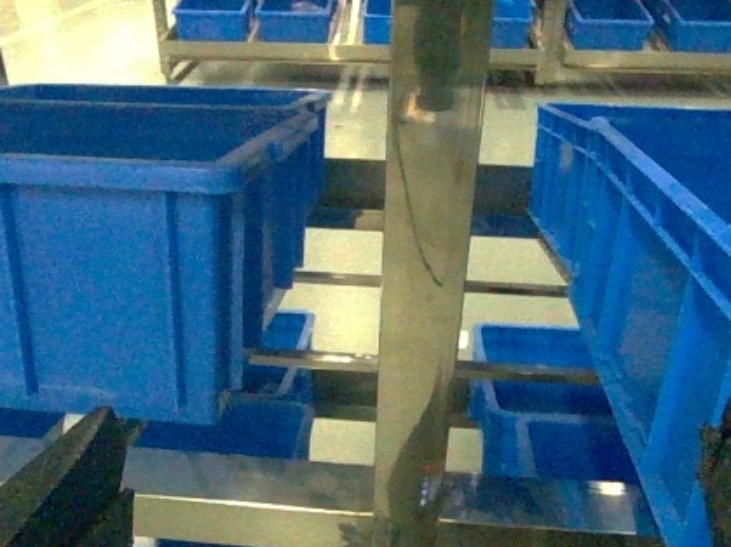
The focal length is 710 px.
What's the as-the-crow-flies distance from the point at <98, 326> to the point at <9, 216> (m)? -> 0.08
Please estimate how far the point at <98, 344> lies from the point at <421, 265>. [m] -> 0.24
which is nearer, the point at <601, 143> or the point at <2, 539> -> point at <2, 539>
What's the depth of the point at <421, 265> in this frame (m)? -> 0.32
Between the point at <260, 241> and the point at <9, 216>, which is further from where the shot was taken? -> point at <260, 241>
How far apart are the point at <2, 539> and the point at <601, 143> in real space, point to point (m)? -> 0.58
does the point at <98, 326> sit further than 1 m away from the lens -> no
